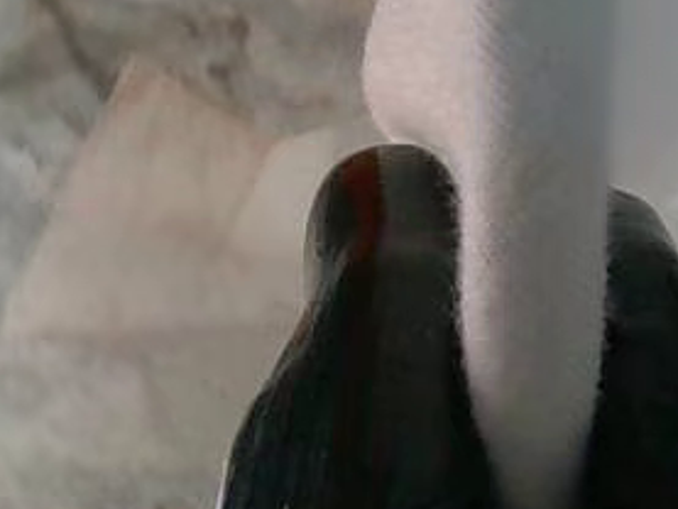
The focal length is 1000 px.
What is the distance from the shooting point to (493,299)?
0.203 ft

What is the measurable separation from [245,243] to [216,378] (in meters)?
0.12

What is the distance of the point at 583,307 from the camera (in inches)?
2.43

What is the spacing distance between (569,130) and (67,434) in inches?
38.09

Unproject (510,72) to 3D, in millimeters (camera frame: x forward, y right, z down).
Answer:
(60, 11, -11)

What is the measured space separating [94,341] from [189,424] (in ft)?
0.44

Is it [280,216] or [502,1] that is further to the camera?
[280,216]

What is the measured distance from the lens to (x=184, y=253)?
914 millimetres

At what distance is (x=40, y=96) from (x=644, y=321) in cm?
101.8

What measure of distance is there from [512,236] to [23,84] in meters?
1.04

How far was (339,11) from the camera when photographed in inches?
33.18

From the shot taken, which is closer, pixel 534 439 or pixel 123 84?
pixel 534 439

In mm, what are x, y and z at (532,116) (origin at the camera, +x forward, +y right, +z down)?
(61, 12, -9)

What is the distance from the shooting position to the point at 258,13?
88.4cm

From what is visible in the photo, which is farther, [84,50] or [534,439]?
[84,50]

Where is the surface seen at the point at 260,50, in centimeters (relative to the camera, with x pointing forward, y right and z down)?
(88.1, -7.1, -18.5)

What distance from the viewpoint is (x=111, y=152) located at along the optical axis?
96.1cm

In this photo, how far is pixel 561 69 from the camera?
0.198ft

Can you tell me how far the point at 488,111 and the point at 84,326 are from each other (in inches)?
37.22

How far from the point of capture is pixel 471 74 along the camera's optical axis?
0.06 m

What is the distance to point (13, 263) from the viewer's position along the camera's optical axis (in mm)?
1020
